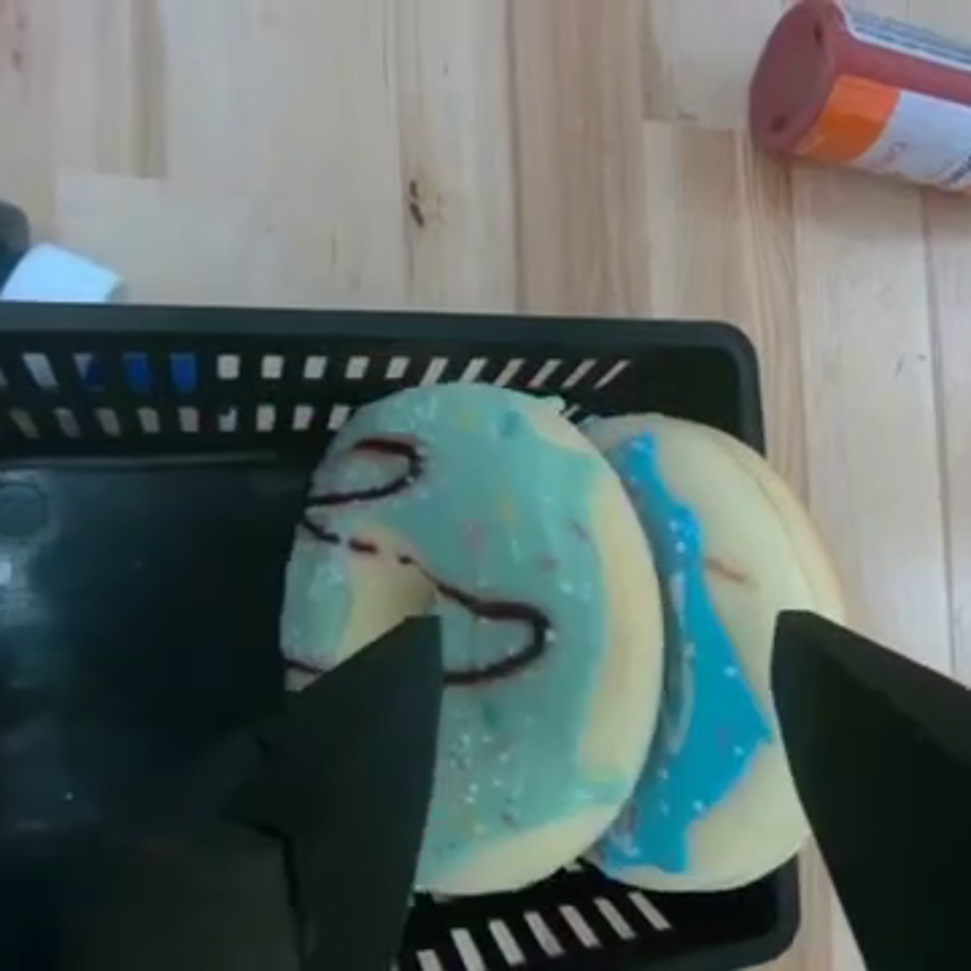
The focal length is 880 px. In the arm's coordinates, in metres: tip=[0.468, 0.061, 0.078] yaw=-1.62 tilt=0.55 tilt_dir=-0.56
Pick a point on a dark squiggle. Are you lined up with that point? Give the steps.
Dark squiggle: pixel (538, 635)
Going straight down, the gripper lands at: (585, 641)
Offset right in the picture ~ -0.006 m
Offset up in the picture ~ 0.001 m
Picture right, in the arm's axes = (cos(yaw), sin(yaw)) = (cos(-1.62), sin(-1.62)) = (-0.049, -0.999)
Picture up, in the arm's axes = (-sin(yaw), cos(yaw)) = (0.999, -0.049)
Move = offset right * picture right + offset up * picture up = -0.006 * (-0.049, -0.999) + 0.001 * (0.999, -0.049) = (0.001, 0.006) m
Target = tip + move = (0.468, 0.061) + (0.001, 0.006) = (0.469, 0.067) m
Distance to move = sqrt(0.001**2 + 0.006**2) = 0.006 m
Lined up (within 0.02 m)? 0.006 < 0.02, so yes
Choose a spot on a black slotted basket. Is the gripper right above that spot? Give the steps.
Black slotted basket: pixel (211, 351)
Going straight down, the gripper lands at: (585, 641)
Offset right in the picture ~ -0.053 m
Offset up in the picture ~ 0.044 m
Picture right, in the arm's axes = (cos(yaw), sin(yaw)) = (cos(-1.62), sin(-1.62)) = (-0.049, -0.999)
Picture up, in the arm's axes = (-sin(yaw), cos(yaw)) = (0.999, -0.049)
Move = offset right * picture right + offset up * picture up = -0.053 * (-0.049, -0.999) + 0.044 * (0.999, -0.049) = (0.047, 0.051) m
Target = tip + move = (0.468, 0.061) + (0.047, 0.051) = (0.515, 0.112) m
Distance to move = sqrt(0.047**2 + 0.051**2) = 0.069 m
Lined up (within 0.02 m)? 0.069 >= 0.02, so no
